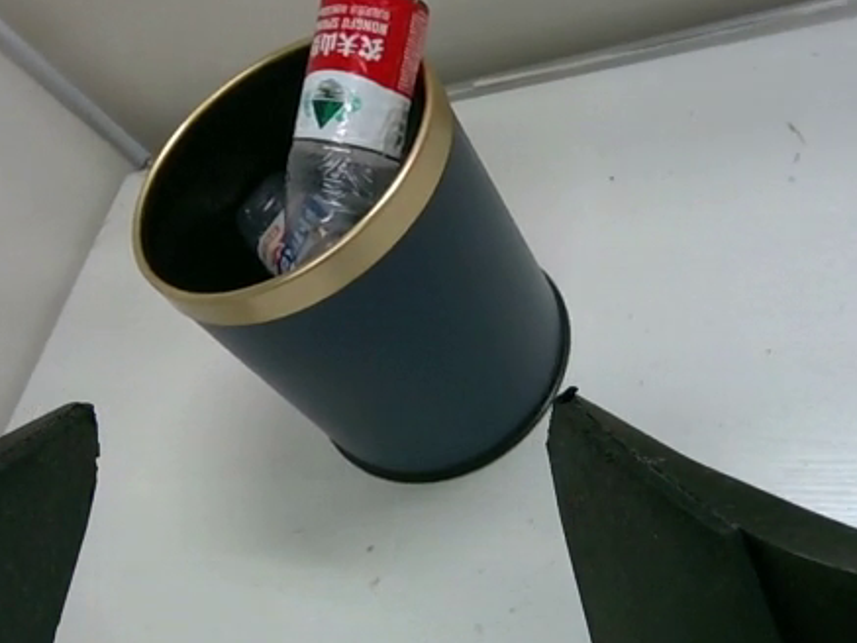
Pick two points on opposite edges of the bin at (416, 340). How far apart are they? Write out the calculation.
Actual size ≈ 19.5 cm
Opposite edges: (258, 375), (476, 158)
Size in the image = √((476 − 258)² + (375 − 158)²) = 308 px
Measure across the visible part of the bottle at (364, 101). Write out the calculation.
Actual size ≈ 6.1 cm
Opposite edges: (302, 89), (406, 110)
Size in the image = √((406 − 302)² + (110 − 89)²) = 106 px
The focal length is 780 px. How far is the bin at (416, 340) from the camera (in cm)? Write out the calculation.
Distance = focal length × actual size ÷ size in the image = 780 × 19.5 ÷ 308 = 49.4 cm
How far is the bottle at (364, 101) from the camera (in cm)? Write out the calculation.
Distance = focal length × actual size ÷ size in the image = 780 × 6.1 ÷ 106 = 44.9 cm
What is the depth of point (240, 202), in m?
0.586
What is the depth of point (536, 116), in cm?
77.1
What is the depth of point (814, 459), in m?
0.486
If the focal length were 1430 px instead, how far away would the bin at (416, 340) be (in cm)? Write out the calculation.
Distance = focal length × actual size ÷ size in the image = 1430 × 19.5 ÷ 308 = 90.5 cm
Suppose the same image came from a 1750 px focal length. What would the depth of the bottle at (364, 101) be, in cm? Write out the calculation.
Distance = focal length × actual size ÷ size in the image = 1750 × 6.1 ÷ 106 = 100.7 cm
